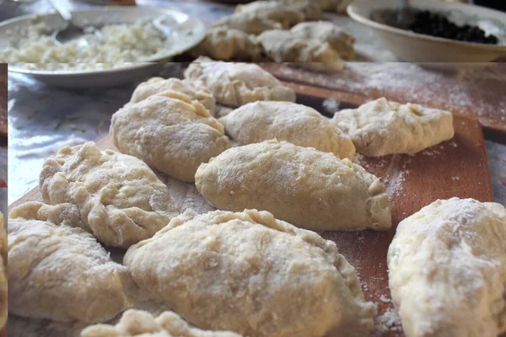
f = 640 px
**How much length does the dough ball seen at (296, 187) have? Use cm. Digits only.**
9.5

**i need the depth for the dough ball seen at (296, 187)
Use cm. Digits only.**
31.0

